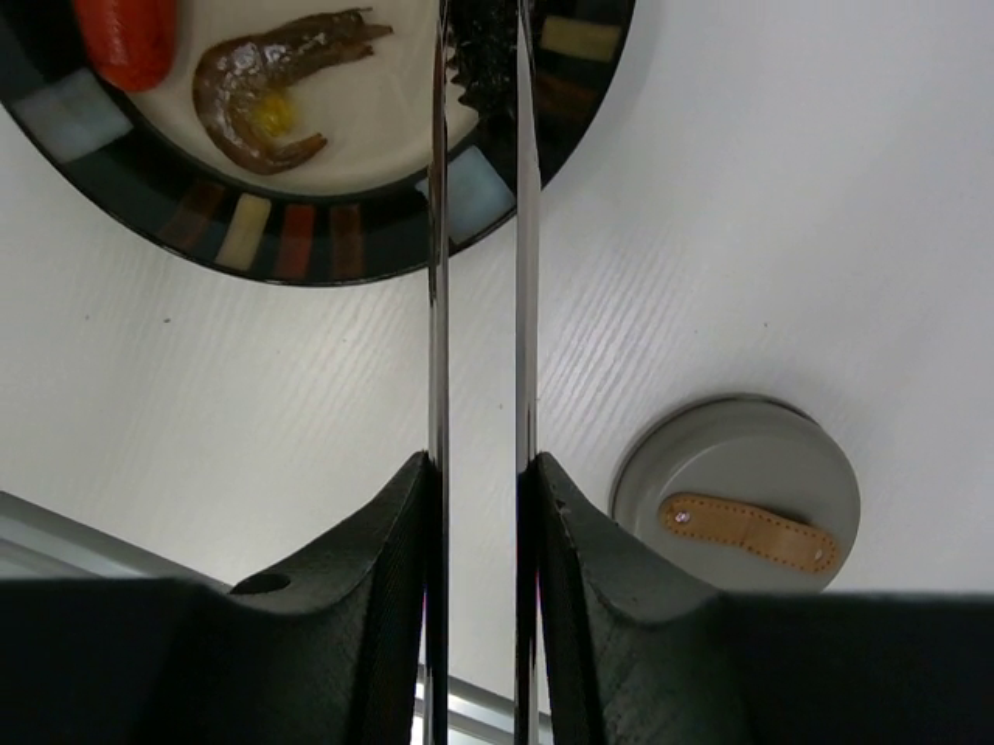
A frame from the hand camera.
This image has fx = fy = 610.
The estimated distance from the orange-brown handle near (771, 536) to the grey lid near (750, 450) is 3.8cm.
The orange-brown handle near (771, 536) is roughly 1.8cm across.
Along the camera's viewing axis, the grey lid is 25.1cm out.
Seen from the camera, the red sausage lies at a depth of 19.1cm.
